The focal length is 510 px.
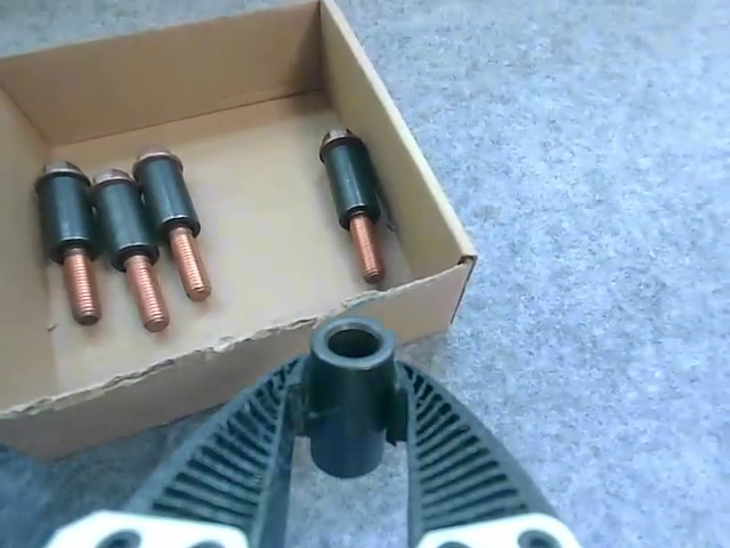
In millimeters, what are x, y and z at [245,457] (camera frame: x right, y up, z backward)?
(-24, -33, -92)

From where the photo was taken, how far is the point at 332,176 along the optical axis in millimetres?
224

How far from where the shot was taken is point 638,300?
0.700 ft

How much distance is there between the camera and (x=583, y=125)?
267 millimetres

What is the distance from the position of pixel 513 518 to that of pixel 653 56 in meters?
0.308

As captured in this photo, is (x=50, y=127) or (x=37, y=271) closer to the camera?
(x=37, y=271)

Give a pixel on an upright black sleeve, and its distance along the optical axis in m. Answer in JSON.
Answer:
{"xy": [345, 428], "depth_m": 0.117}

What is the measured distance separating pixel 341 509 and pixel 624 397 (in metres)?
0.110

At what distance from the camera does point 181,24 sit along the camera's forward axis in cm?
22.1

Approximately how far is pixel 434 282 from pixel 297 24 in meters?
0.151

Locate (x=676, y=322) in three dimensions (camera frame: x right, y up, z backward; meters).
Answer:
(0.120, -0.019, -0.209)

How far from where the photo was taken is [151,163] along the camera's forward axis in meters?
0.219

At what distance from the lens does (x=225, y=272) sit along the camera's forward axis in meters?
0.213

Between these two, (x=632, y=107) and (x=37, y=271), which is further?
(x=632, y=107)

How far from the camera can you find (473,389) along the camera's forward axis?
7.56 inches

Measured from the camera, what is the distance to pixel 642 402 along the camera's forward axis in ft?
0.627

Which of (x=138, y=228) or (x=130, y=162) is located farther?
(x=130, y=162)

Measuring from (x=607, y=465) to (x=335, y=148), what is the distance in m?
0.163
